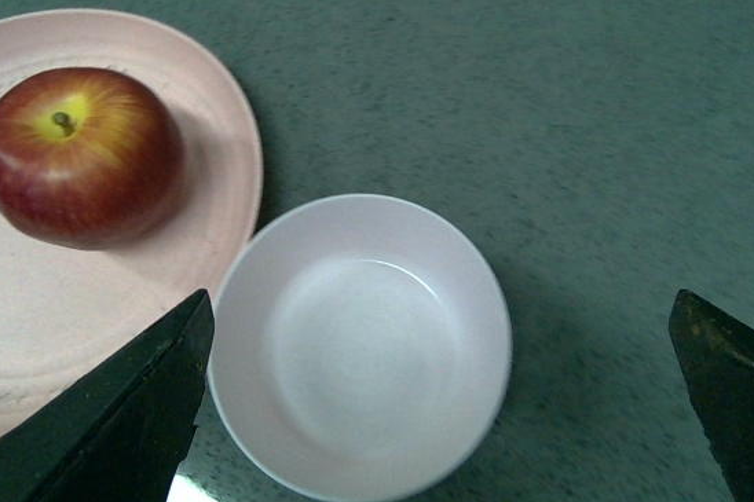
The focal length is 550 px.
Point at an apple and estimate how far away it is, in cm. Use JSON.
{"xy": [80, 153], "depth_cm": 21.0}
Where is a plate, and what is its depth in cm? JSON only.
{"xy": [37, 311], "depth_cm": 25.9}
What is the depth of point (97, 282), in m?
0.26
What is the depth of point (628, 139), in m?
0.31
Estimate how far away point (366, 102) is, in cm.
31.7
